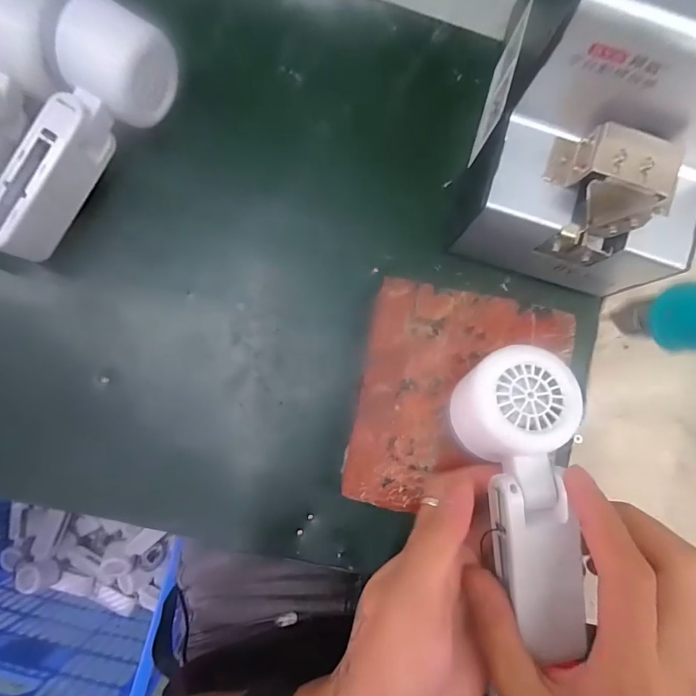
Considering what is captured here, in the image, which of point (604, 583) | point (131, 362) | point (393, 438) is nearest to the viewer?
point (604, 583)

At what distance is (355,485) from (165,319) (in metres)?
0.174

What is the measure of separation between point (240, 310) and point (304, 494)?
0.138 meters

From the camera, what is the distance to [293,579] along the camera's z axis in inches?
15.22

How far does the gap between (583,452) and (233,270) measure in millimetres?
286

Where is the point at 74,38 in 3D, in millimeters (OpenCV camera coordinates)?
(-158, -178, 266)

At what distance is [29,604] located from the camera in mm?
744

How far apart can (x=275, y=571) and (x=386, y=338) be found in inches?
10.69

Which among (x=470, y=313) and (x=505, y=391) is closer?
(x=505, y=391)

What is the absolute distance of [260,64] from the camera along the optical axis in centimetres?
32.2

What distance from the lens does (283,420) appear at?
0.971 feet

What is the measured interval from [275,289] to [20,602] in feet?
2.801

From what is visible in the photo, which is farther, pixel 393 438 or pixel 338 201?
pixel 338 201

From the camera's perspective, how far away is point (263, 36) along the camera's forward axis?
12.65 inches

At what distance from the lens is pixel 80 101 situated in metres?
0.271

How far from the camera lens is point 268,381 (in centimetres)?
29.7

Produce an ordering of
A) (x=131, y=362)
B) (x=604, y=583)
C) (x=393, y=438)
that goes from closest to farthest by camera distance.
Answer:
(x=604, y=583)
(x=393, y=438)
(x=131, y=362)

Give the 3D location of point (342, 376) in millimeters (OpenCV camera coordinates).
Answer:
(-3, 22, 300)

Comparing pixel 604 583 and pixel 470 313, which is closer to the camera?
pixel 604 583

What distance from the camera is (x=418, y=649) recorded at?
170 mm

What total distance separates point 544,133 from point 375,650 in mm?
274

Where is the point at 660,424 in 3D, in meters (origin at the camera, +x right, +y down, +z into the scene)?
(0.233, 0.058, 0.299)

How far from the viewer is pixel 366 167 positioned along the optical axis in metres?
0.322
